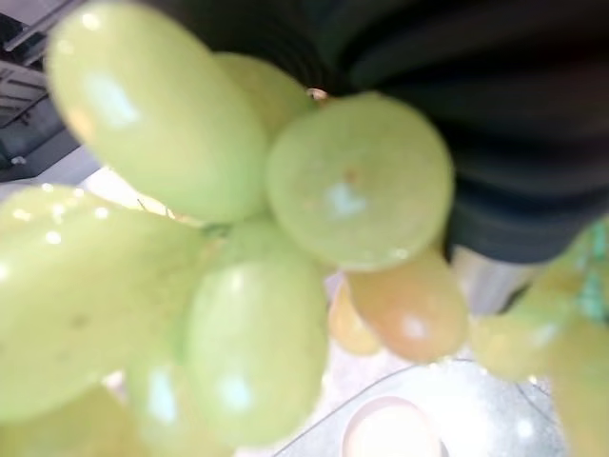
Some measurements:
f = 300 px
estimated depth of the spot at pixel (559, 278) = 0.075m.
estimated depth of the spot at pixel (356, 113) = 0.054m.
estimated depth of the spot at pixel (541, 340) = 0.073m.
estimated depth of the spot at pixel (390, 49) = 0.050m.
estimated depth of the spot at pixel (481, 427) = 0.557m.
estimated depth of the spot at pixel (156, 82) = 0.048m.
